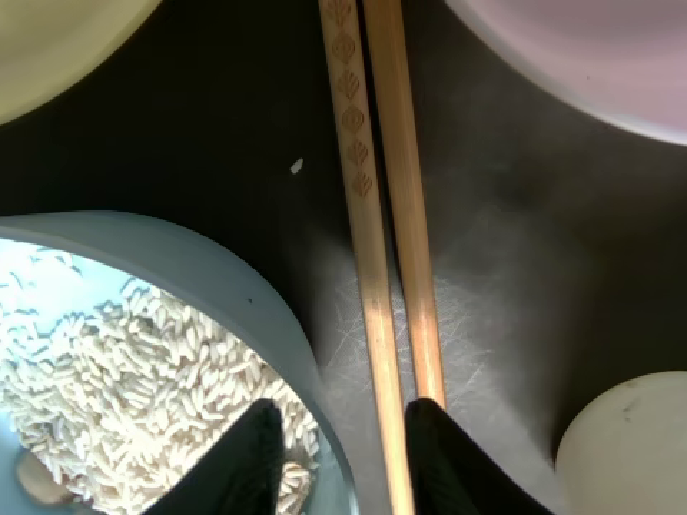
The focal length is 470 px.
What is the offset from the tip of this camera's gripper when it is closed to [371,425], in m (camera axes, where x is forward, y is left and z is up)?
(0.040, -0.010, -0.015)

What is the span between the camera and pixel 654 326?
0.410ft

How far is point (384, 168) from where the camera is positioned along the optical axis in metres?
0.108

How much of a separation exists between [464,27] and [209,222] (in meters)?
0.072

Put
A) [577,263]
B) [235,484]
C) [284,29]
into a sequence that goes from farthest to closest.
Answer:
[577,263], [284,29], [235,484]

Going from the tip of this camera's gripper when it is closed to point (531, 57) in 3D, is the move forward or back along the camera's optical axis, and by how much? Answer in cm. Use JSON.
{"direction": "back", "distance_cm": 3.9}

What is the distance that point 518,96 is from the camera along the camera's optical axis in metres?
0.103

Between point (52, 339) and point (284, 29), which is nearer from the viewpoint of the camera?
point (284, 29)

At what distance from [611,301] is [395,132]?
0.241 feet

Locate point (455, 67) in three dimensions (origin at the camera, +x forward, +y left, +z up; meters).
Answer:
(0.101, -0.024, 0.041)

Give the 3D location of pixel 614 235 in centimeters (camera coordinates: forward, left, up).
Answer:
(11.5, -6.7, 0.6)

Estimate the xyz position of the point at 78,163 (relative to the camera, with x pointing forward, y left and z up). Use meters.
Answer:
(0.108, 0.063, 0.022)

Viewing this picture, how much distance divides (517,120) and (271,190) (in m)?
0.058

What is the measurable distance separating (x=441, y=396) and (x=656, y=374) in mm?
59

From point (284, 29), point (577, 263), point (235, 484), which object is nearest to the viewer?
point (235, 484)

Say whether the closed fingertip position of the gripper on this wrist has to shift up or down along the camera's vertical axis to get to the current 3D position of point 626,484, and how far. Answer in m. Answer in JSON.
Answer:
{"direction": "down", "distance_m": 0.018}

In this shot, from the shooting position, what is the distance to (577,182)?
110 millimetres

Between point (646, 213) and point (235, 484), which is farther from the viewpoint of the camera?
point (646, 213)

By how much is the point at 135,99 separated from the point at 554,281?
0.110m

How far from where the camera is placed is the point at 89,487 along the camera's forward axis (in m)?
0.131

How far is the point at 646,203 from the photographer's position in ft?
0.368

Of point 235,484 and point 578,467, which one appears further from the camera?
point 578,467

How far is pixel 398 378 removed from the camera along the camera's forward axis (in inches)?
4.98

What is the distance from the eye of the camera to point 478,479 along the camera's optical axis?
6.4cm

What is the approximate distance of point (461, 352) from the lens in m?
0.128

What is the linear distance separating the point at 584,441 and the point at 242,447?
0.096 metres

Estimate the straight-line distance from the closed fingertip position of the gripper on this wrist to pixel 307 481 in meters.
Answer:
0.043
